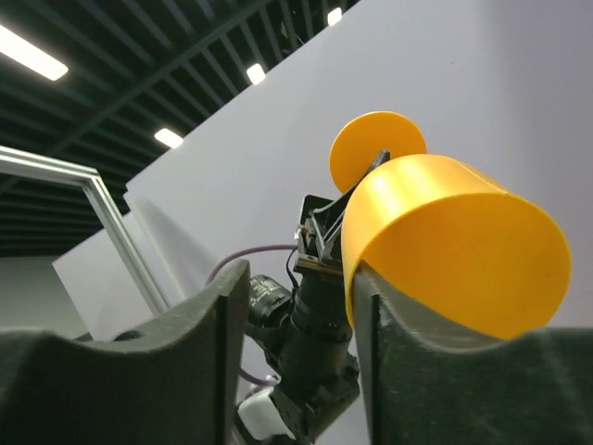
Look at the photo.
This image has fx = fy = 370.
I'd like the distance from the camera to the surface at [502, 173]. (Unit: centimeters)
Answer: It's roughly 67.1 centimeters from the lens.
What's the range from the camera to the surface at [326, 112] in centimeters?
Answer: The depth is 74.7 centimeters.
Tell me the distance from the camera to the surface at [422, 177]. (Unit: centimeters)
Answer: Maybe 14.8 centimeters.
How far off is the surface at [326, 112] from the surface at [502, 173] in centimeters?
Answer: Looks like 35.8 centimeters.
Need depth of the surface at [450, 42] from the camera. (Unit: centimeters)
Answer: Roughly 68.8 centimeters from the viewpoint.
